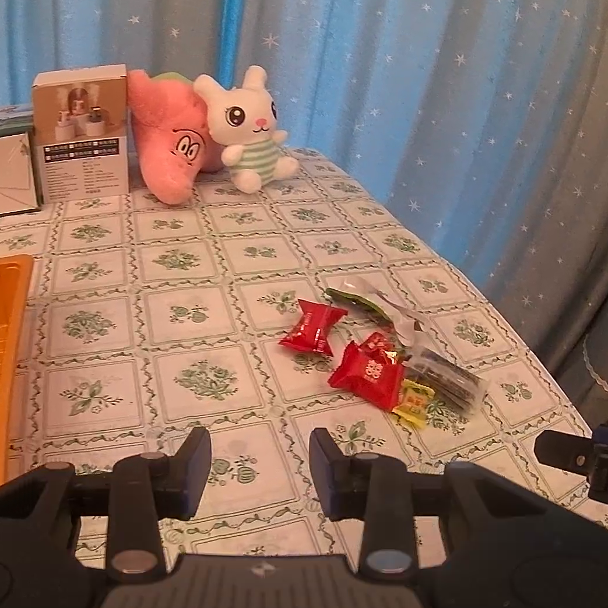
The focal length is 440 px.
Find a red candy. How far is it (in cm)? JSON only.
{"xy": [310, 334], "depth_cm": 40.2}
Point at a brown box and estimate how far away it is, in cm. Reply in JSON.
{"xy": [80, 106], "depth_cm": 50.0}
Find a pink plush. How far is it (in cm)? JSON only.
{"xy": [174, 145], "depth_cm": 58.7}
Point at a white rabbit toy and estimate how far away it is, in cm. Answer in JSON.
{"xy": [242, 116], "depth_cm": 56.9}
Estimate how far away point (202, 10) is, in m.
0.604
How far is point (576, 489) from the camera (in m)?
0.313
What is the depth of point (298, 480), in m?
0.315
